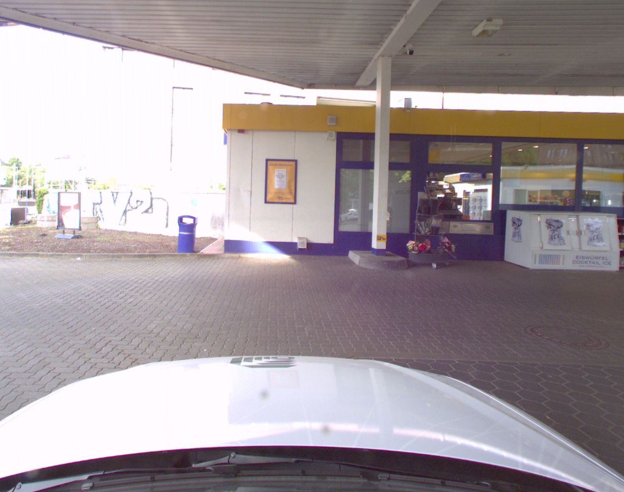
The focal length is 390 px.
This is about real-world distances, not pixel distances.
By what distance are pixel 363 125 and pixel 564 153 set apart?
22.5ft

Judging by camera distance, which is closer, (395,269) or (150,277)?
(150,277)

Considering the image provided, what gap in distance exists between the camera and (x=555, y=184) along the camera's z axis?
49.6ft

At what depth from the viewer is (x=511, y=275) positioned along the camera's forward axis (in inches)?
326

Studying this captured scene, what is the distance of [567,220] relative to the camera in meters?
9.11

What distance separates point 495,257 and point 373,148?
153 inches

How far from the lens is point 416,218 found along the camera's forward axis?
8766 mm

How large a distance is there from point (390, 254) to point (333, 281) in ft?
7.60

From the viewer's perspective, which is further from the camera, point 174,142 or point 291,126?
point 174,142

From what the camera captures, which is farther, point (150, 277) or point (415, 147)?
point (415, 147)

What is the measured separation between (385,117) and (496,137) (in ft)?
9.79

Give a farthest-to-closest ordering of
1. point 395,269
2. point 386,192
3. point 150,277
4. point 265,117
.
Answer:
1. point 386,192
2. point 265,117
3. point 395,269
4. point 150,277

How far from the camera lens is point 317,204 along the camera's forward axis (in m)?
9.39

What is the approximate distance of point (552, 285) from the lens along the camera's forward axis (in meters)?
7.69

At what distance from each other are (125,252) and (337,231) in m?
5.25

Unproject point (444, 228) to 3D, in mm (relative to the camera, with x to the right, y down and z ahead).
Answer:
(3021, -440, 9776)

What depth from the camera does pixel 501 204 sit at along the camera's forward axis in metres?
9.90

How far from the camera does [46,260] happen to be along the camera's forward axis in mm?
8726

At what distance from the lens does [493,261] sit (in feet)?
32.1

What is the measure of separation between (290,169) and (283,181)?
338mm

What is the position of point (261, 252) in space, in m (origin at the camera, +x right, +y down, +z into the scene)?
(-1.24, 0.14, 9.34)

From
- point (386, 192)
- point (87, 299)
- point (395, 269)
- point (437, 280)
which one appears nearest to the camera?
point (87, 299)

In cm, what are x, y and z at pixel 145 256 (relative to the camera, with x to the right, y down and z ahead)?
(-402, 26, 907)
